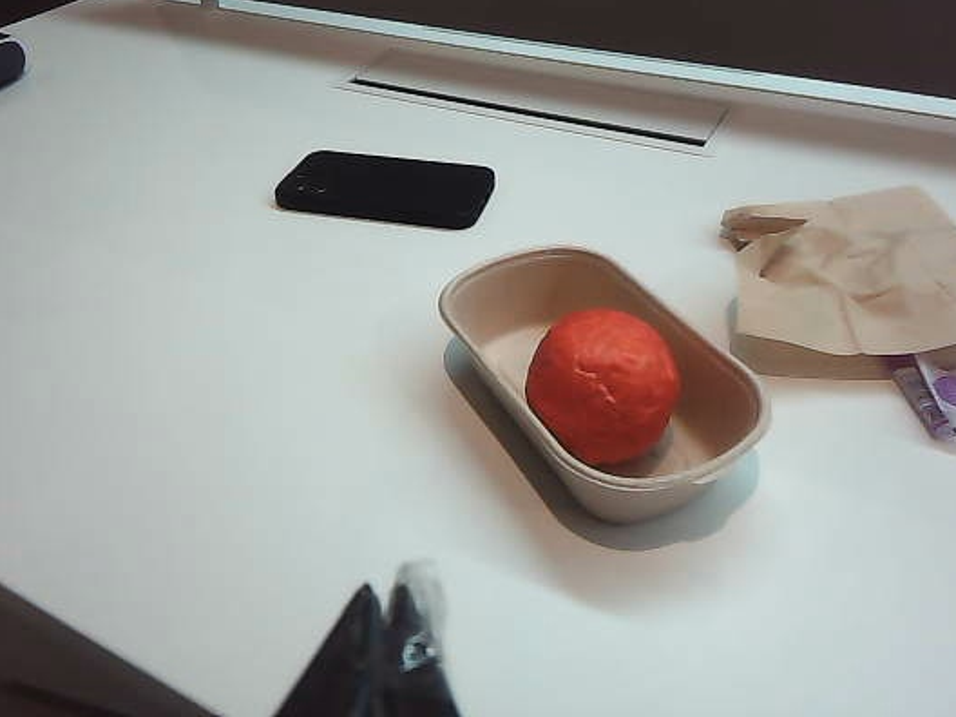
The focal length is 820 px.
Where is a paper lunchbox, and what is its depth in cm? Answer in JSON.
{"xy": [484, 303], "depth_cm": 48.3}
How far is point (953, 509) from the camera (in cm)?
38.9
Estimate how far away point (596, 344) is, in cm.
38.7
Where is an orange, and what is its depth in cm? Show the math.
Position in the image: (602, 384)
Edge pixels: (550, 327), (660, 437)
Apparent span = √((660 − 550)² + (437 − 327)²) = 156 px
Actual span ≈ 7.3 cm
Depth = focal length × actual span / apparent span = 820 × 7.3 / 156 = 38.4 cm
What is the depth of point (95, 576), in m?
0.377
